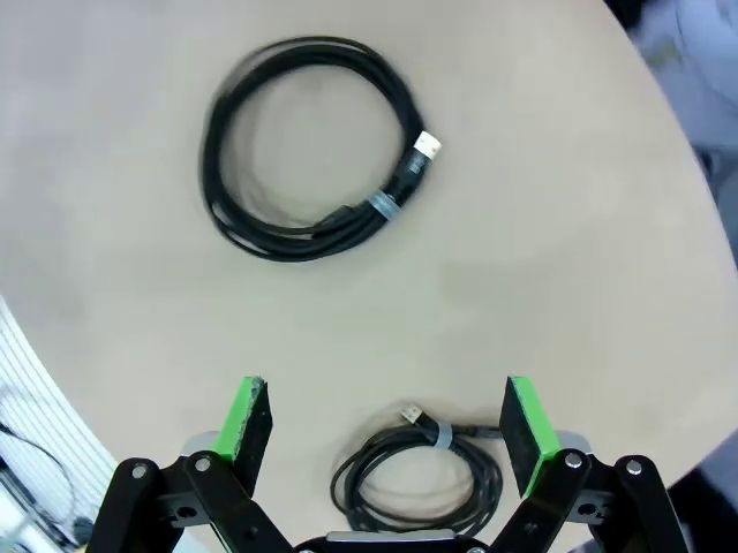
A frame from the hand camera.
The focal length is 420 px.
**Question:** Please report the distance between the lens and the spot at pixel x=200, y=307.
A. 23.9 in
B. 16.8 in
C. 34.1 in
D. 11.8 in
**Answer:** D. 11.8 in

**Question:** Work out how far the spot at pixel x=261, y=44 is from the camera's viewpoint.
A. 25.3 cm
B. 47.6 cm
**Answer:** A. 25.3 cm

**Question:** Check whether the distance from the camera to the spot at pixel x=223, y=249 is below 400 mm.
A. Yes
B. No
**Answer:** A. Yes

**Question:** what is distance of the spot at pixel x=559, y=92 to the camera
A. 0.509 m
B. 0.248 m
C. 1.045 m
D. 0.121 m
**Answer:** B. 0.248 m

